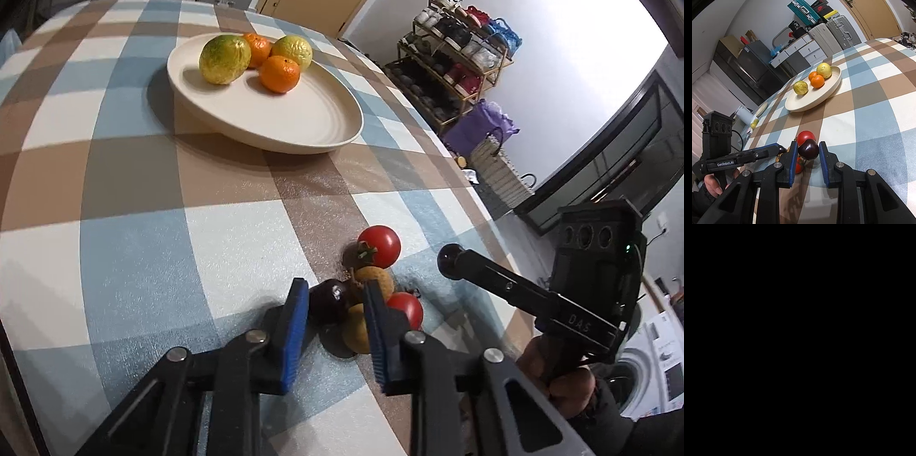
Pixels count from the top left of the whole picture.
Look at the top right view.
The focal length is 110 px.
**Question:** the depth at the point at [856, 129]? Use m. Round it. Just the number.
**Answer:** 0.14

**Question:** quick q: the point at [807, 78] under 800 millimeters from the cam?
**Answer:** Yes.

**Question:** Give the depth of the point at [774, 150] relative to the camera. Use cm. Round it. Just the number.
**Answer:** 19

